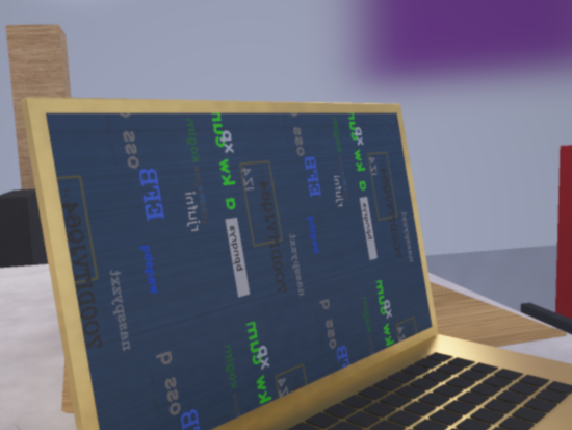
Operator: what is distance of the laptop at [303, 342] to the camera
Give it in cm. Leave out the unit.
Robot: 43.4
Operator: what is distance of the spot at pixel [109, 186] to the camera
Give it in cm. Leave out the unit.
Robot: 33.6
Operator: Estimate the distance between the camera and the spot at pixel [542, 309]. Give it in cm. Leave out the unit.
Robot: 207.2
